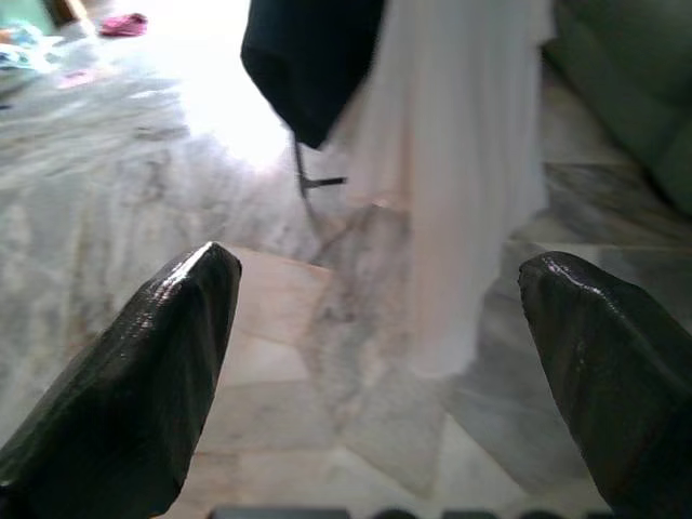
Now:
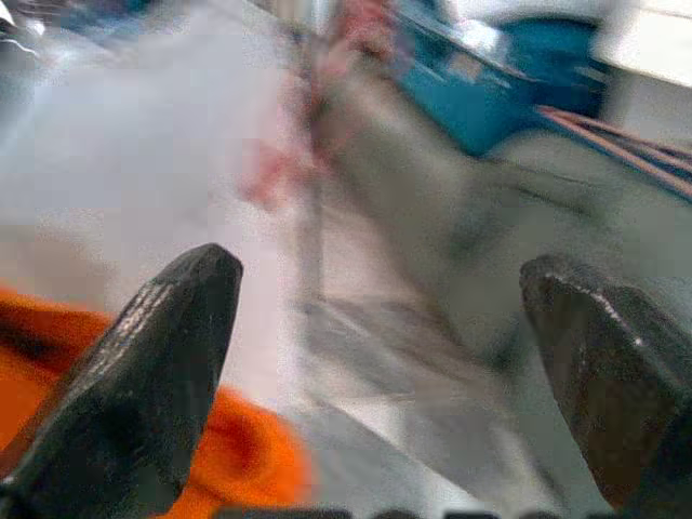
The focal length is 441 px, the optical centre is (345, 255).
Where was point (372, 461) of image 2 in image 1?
hidden
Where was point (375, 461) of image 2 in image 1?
hidden
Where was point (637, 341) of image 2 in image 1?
on the gripper
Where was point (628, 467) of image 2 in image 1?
on the gripper
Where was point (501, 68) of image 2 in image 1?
out of view
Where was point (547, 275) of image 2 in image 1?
on the gripper
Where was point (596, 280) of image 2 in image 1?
on the gripper
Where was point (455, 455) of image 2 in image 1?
[663, 299]
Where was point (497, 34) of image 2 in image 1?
out of view
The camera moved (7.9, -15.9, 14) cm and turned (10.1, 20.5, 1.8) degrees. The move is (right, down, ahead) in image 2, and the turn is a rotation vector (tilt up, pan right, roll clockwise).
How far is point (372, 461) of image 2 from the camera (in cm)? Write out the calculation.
In image 1: hidden, so can't triangulate
Depth: about 85.3 cm
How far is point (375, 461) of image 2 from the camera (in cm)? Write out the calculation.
In image 1: hidden, so can't triangulate
Depth: about 85.4 cm
